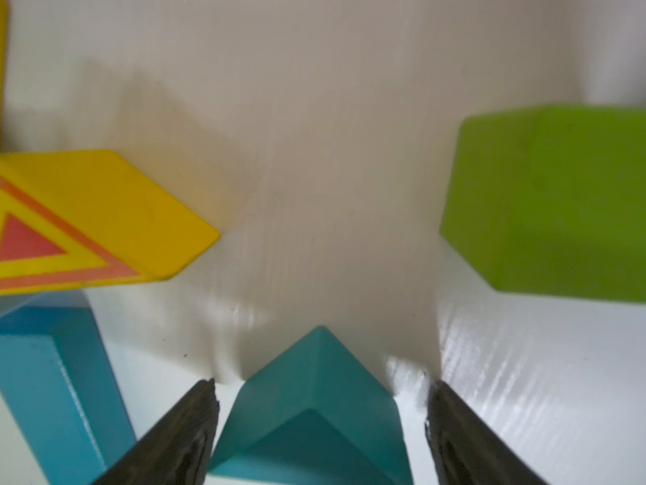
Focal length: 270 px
depth reading for the green cube located at (573, 201)	4.3 cm.
the teal bar located at (49, 377) behind the teal wedge located at (311, 403) (depth)	2.1 cm.
the spot at (363, 32) vs the spot at (623, 134) closest	The spot at (623, 134).
the teal bar located at (49, 377) to the spot at (185, 445) dist	5.4 cm.
the spot at (534, 437) z distance from camera	10.0 cm.
the teal wedge located at (311, 403) → the green cube located at (573, 201) length	6.5 cm.
